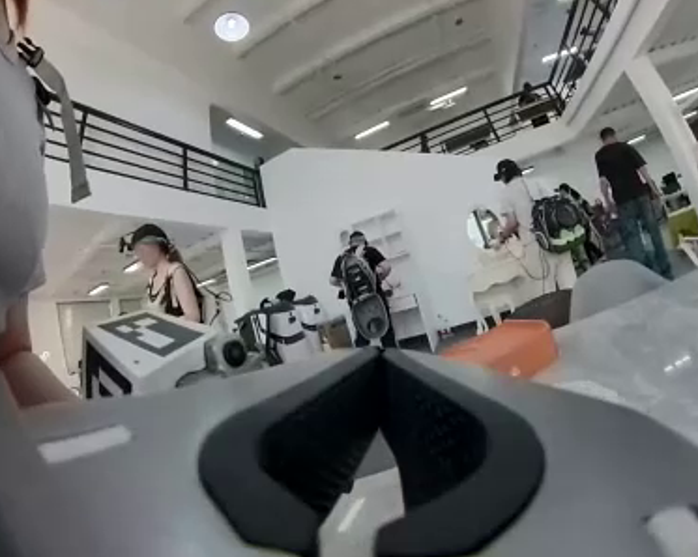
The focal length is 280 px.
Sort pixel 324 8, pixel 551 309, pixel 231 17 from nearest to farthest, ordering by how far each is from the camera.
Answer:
pixel 551 309, pixel 231 17, pixel 324 8

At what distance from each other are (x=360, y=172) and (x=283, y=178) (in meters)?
1.463

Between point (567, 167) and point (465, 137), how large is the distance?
7.437ft

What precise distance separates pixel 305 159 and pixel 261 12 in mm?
3124

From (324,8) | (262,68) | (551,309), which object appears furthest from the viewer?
(262,68)

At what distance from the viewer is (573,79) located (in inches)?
123.28

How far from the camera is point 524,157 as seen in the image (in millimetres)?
4063

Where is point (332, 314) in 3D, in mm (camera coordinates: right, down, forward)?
(-249, 540, 4265)

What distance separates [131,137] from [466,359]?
437.4 centimetres

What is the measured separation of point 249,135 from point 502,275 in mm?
6690

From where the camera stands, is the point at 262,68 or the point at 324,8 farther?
the point at 262,68

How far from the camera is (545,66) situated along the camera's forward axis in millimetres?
5464

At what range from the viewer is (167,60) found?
338.3cm

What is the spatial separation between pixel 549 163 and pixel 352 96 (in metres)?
5.129

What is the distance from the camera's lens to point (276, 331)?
3271 millimetres

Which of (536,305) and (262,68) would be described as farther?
(262,68)

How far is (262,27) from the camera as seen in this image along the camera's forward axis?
4.064 m

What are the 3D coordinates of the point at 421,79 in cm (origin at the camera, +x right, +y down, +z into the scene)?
(186.1, -521.1, 605.6)

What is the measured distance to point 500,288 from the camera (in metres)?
3.065

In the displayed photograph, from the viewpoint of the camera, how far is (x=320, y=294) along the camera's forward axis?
14.233 feet

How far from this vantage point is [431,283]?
3613mm

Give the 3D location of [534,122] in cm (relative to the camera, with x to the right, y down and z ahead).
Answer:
(355.3, -287.1, 413.5)

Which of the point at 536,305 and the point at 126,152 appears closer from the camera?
the point at 536,305
